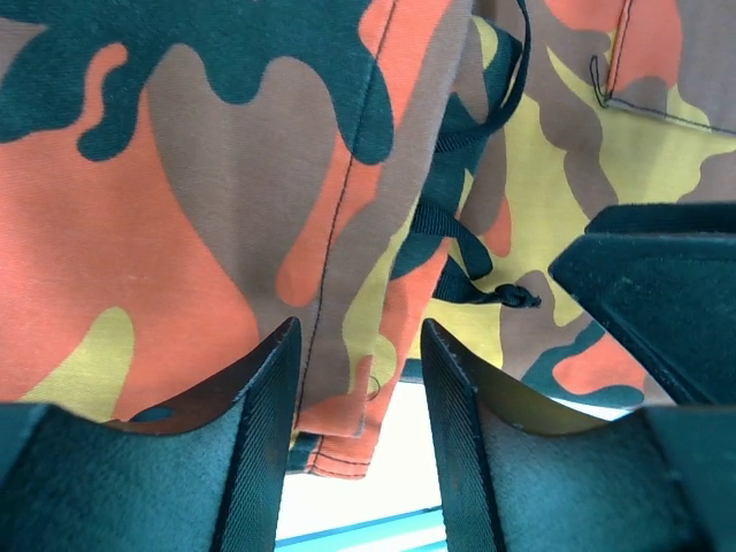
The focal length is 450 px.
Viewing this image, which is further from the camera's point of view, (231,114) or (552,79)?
(552,79)

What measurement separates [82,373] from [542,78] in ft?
0.589

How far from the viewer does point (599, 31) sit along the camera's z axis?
15.8 cm

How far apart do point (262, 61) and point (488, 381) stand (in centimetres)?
10.4

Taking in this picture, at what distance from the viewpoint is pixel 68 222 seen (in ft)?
0.393

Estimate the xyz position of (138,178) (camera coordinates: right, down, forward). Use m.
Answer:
(-0.064, -0.028, 0.125)

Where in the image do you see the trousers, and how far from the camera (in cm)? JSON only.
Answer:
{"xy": [150, 207], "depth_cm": 13.0}

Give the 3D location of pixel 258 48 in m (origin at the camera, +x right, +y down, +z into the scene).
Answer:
(-0.031, -0.064, 0.125)

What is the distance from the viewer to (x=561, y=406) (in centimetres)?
8.3

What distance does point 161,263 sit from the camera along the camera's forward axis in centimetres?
13.7

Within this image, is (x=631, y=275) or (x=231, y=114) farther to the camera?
(x=231, y=114)

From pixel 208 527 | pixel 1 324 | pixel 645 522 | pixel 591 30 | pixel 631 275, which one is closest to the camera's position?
pixel 645 522

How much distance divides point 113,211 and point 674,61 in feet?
0.664

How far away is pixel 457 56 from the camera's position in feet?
0.432

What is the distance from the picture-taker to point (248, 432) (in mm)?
84

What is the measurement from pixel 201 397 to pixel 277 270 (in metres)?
0.067

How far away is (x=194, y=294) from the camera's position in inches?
5.65

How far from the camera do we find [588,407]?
21.4 cm
